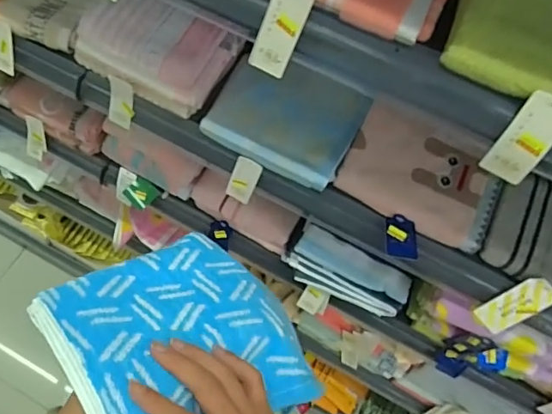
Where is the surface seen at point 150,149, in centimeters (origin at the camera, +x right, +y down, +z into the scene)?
(-22.4, -9.9, 83.1)

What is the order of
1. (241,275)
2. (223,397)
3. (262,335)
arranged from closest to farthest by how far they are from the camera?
1. (223,397)
2. (262,335)
3. (241,275)

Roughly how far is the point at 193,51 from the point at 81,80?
0.609 feet

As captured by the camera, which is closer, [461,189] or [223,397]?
[223,397]

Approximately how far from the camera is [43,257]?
1550mm

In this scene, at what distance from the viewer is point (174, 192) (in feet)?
2.832

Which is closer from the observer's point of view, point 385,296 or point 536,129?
point 536,129

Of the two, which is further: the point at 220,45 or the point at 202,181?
the point at 202,181

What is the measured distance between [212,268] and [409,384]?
2.625 feet

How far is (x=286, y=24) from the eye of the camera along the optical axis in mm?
448

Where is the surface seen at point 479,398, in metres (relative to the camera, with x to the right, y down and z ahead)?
(0.388, 0.377, 1.002)

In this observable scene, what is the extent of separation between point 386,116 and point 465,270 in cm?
22.8

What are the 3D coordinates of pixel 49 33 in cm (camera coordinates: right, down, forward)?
(-32.5, -24.7, 66.3)

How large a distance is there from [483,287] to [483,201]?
109mm

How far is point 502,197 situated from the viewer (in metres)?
0.682

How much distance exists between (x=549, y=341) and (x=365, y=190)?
0.309m

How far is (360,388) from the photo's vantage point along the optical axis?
1.317 metres

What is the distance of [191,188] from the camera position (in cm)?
85.7

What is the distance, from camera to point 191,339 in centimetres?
38.3

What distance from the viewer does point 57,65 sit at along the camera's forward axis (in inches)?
26.73

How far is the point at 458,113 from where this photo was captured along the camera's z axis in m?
0.462

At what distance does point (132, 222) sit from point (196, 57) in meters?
0.584

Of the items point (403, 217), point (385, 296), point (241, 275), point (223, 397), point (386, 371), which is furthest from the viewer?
point (386, 371)
